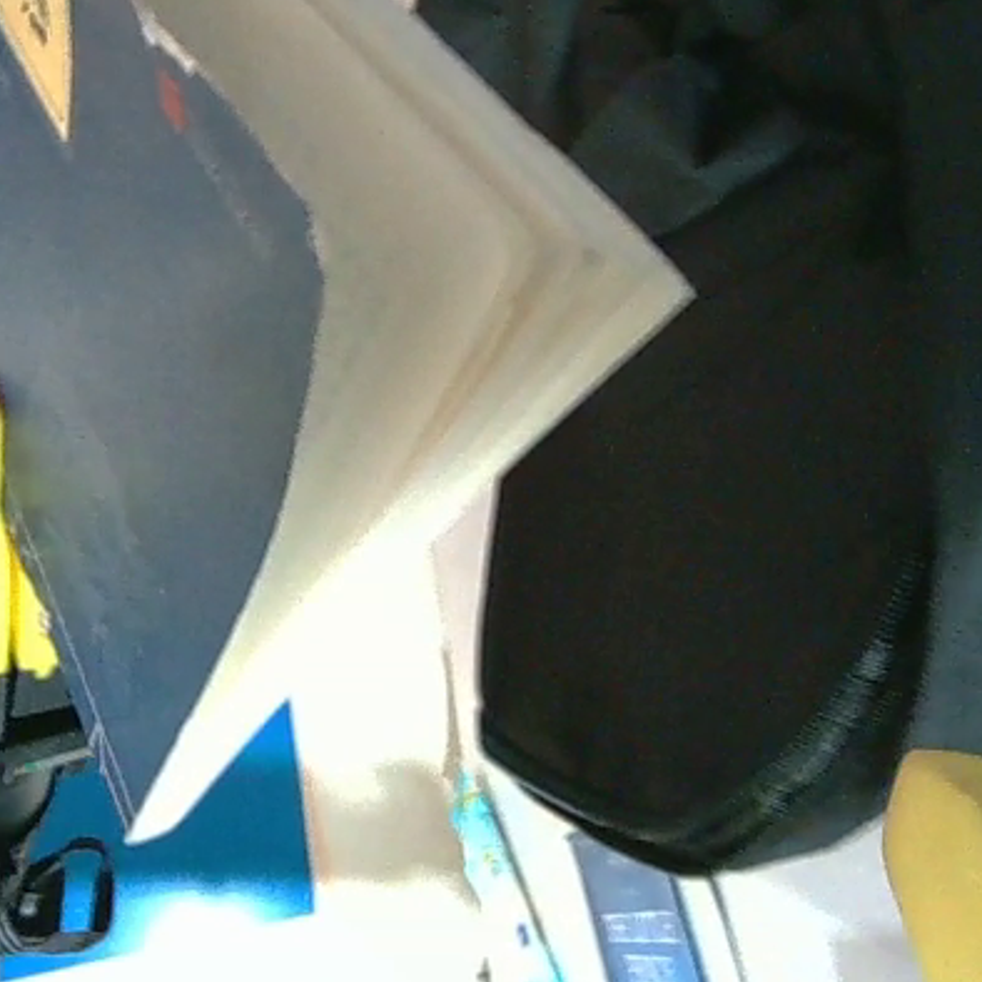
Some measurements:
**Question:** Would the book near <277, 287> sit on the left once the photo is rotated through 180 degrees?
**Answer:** no

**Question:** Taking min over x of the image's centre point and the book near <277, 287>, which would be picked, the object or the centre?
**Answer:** the object

